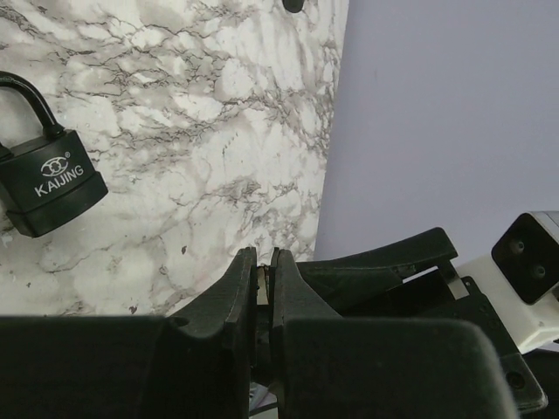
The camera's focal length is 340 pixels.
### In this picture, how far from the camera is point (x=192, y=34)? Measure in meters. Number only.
0.323

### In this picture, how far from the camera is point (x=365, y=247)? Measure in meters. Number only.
0.761

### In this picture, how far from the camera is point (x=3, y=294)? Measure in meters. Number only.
0.213

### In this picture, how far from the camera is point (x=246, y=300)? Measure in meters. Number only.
0.089

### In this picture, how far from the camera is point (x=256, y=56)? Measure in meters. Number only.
0.429

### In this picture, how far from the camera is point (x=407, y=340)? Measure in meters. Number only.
0.033

